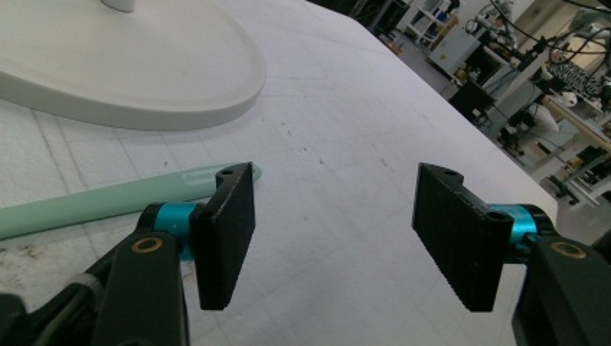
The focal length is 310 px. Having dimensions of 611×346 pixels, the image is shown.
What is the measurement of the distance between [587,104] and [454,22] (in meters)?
2.52

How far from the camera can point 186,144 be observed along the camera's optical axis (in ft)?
0.53

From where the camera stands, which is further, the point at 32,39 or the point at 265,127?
the point at 265,127

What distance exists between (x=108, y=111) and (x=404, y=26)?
535.3cm

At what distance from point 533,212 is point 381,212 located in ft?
0.45

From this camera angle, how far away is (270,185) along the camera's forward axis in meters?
0.17

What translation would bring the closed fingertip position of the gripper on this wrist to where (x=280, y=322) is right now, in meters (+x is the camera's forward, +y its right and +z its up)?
(0.010, -0.020, -0.052)

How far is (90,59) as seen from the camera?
0.15 m

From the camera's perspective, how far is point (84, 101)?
5.30 inches

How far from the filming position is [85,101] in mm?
135

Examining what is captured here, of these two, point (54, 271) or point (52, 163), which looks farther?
point (52, 163)

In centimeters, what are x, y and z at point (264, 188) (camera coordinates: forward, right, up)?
(17.1, -2.3, -0.8)

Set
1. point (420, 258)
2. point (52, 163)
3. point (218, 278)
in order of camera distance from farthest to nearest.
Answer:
point (420, 258), point (52, 163), point (218, 278)

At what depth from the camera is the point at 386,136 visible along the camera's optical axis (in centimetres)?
31.1

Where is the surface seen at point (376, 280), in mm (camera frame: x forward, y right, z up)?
(167, 38, -58)

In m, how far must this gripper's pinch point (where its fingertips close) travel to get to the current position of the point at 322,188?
0.08

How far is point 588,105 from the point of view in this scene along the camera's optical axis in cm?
265.6

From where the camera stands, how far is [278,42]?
0.33 metres

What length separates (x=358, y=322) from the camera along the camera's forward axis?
14.3 cm

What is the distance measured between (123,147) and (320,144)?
0.13 metres

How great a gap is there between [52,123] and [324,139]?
0.17 metres

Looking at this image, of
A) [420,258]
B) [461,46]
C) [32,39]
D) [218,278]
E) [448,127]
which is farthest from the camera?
[461,46]

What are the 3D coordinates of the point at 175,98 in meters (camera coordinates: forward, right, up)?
(0.165, -0.069, 0.039)

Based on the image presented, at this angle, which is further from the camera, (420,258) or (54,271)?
(420,258)

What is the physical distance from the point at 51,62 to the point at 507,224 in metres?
0.18

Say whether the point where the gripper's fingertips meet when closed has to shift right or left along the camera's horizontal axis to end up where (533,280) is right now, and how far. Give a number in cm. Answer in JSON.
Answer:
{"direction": "right", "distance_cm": 3.7}

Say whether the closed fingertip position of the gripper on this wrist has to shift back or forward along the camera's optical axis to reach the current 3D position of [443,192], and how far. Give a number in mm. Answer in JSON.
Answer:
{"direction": "back", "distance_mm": 24}
